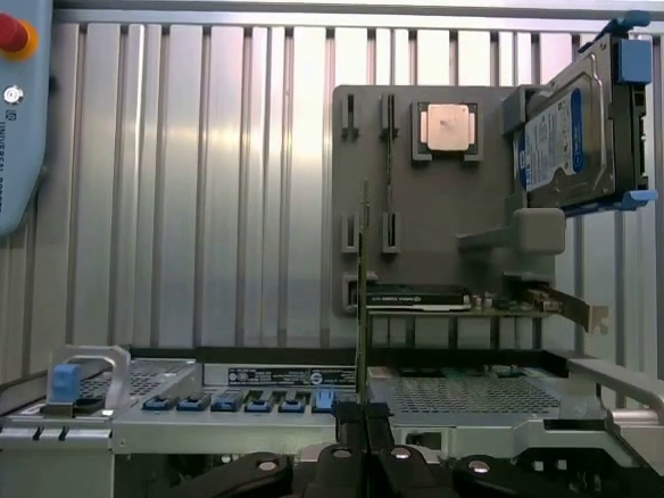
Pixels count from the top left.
Q: please estimate depth for the spot at pixel (262, 40)
A rough figure will do.
A: Somewhere near 43 cm.
Q: please estimate depth for the spot at pixel (199, 345)
A rough figure will do.
A: Somewhere near 42 cm.
Q: please estimate depth for the spot at pixel (209, 202)
A rough figure will do.
A: Somewhere near 42 cm.
Q: please estimate depth for the spot at pixel (399, 23)
A rough figure will do.
A: Somewhere near 43 cm.
Q: please estimate depth for the spot at pixel (559, 213)
A rough figure will do.
A: Somewhere near 28 cm.
Q: please estimate depth for the spot at pixel (36, 446)
A rough figure will do.
A: Somewhere near 25 cm.
Q: how far apart the spot at pixel (559, 213) and the spot at pixel (209, 202)
A rough figure will do.
A: Around 30 cm, point to point.
